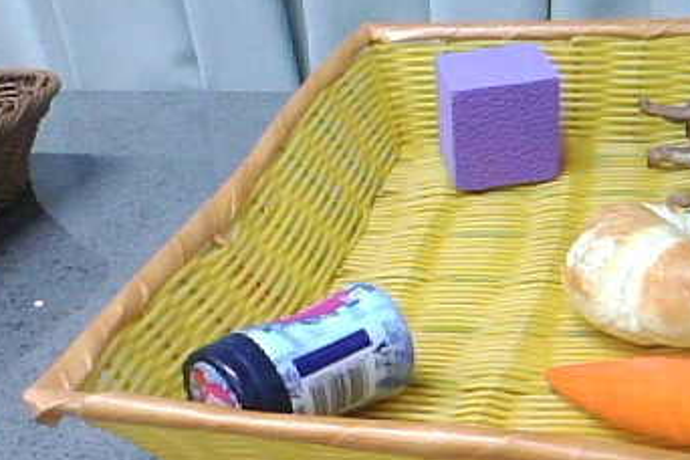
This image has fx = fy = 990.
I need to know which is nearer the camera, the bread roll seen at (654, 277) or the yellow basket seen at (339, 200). The bread roll
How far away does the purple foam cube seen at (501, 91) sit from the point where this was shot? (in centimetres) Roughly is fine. About 53 centimetres
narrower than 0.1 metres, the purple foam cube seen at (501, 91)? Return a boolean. True
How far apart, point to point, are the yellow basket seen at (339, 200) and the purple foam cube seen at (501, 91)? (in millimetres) About 104 millimetres
